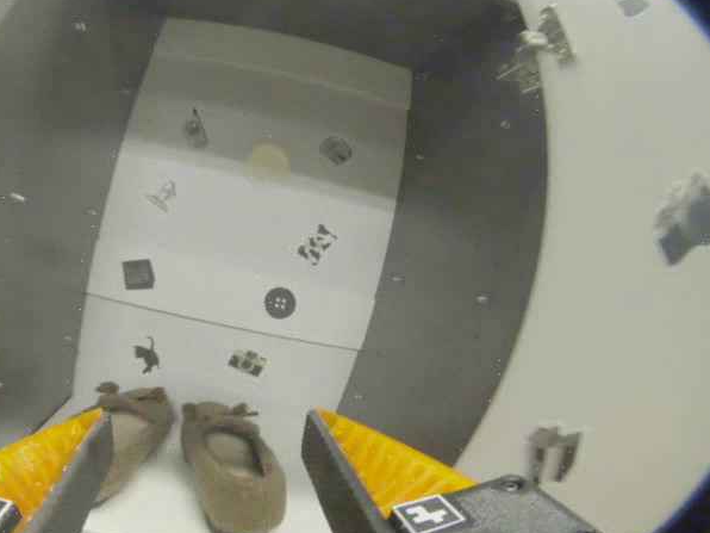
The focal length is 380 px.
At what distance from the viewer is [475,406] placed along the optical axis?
0.830 ft

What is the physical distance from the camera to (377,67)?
0.497 m

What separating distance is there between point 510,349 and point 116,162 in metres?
0.454

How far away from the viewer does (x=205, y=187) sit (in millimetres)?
418

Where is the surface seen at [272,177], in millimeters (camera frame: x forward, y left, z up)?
(447, 96, 124)

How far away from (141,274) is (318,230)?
0.223 m

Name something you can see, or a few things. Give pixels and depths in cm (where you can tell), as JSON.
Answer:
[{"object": "white door", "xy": [624, 310]}, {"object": "grey cabinet", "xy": [4, 225], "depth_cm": 17.1}]

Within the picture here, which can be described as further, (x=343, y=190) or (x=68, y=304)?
(x=343, y=190)

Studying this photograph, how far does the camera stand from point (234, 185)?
0.431 m

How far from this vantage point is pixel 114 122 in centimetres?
33.1

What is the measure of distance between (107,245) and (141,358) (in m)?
0.166

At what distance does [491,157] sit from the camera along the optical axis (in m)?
0.318

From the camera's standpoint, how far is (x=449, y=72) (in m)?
0.403

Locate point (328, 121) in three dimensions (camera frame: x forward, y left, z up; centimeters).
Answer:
(47.1, 2.2, 21.5)

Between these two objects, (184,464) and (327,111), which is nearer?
(184,464)

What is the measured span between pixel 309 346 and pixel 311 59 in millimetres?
442

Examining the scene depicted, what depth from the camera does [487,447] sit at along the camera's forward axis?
8.83 inches
